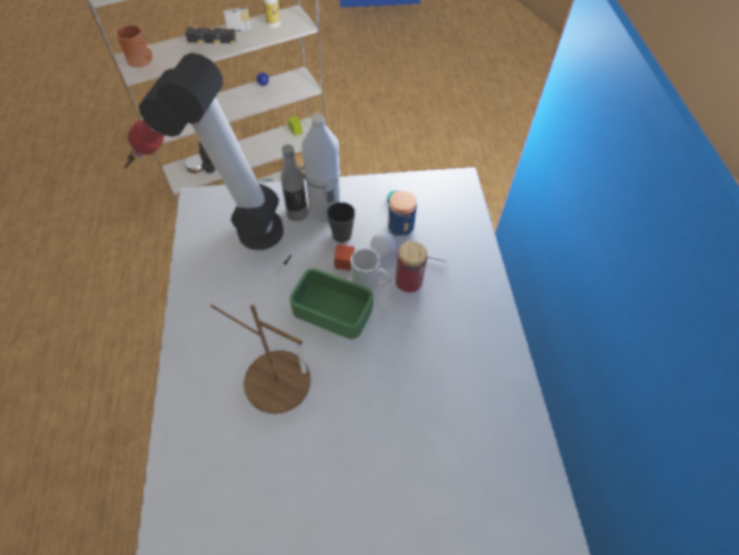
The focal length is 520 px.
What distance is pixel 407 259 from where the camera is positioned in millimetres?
1203

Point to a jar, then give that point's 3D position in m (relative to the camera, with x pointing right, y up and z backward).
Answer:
(401,213), at (0.081, 0.162, -1.326)

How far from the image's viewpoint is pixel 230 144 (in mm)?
1139

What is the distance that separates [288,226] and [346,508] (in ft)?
2.41

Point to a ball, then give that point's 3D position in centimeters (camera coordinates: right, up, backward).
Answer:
(383, 243), at (3.4, 8.4, -131.2)

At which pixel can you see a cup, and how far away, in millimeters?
(341, 216), 1382 millimeters

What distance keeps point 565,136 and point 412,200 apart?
391 millimetres

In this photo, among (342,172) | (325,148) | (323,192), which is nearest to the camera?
(325,148)

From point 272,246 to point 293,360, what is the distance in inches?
13.32

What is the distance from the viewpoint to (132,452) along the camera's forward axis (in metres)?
1.97

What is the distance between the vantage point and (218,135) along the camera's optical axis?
1108 millimetres

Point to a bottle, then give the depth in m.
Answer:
(321,168), 1.264 m

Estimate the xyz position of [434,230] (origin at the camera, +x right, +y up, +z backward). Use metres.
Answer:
(0.175, 0.126, -1.417)

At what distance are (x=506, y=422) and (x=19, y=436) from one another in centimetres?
189.8

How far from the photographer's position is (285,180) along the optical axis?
130.8cm

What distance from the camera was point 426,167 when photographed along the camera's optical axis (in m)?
2.85

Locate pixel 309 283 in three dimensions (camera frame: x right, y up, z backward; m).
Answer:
(-0.150, -0.015, -1.300)

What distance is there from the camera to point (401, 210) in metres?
1.32

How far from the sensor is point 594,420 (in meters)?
1.21

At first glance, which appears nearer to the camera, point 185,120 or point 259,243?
point 185,120

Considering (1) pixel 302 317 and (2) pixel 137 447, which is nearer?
(1) pixel 302 317
